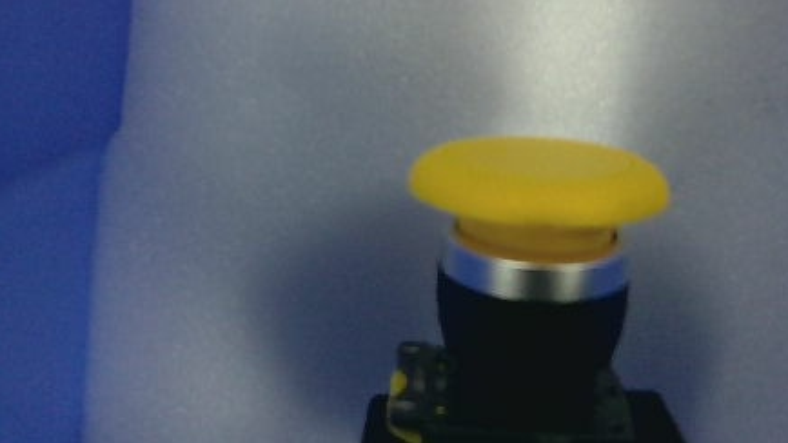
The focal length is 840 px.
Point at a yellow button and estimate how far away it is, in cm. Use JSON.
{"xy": [527, 196], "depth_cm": 13.2}
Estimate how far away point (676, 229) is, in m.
0.17
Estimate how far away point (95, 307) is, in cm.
16.7
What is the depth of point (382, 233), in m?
0.17
